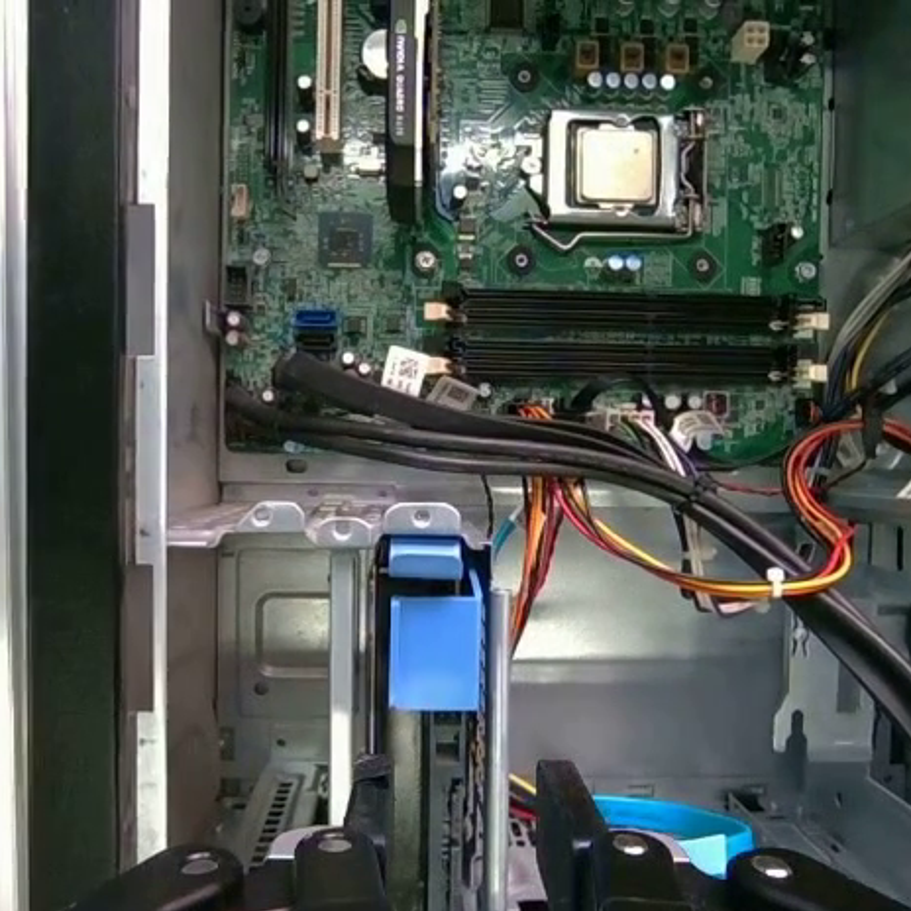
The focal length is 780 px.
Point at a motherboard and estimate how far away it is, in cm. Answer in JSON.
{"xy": [497, 205], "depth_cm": 31.6}
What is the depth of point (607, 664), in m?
0.339
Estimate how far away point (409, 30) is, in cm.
24.4
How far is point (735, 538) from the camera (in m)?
0.254
